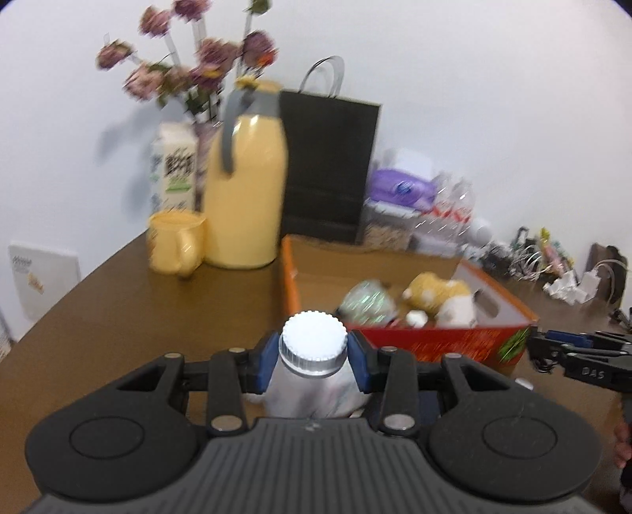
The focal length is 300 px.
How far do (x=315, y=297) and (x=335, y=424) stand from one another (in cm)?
38.1

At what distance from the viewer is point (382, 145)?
66.9 centimetres

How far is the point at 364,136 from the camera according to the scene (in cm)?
55.1

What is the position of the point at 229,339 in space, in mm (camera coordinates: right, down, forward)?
(-96, 85, 318)

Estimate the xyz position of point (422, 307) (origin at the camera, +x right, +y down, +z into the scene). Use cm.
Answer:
(16.7, 6.6, 43.1)

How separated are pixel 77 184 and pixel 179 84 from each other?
1.561 ft

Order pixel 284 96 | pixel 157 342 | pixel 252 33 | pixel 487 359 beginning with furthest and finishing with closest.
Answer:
pixel 284 96 → pixel 252 33 → pixel 487 359 → pixel 157 342

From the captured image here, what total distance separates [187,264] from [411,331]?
1.007 ft

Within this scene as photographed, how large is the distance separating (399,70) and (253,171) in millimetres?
478

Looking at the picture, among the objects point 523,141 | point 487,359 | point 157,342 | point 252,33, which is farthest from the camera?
point 523,141

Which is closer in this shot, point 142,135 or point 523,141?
point 142,135

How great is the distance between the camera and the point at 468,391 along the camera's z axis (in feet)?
0.227

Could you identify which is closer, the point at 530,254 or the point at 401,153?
the point at 401,153

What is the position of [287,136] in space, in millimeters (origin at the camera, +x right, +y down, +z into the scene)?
(-54, -258, 557)

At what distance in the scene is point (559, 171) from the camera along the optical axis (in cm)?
70.4

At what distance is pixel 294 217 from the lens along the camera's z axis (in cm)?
61.3

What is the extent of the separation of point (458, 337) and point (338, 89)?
600 mm

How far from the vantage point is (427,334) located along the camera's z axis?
0.271 meters

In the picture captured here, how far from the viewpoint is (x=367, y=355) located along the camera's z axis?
108mm

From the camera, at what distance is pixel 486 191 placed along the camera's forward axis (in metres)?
0.725

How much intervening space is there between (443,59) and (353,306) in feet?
2.273

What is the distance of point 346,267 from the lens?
0.488 metres
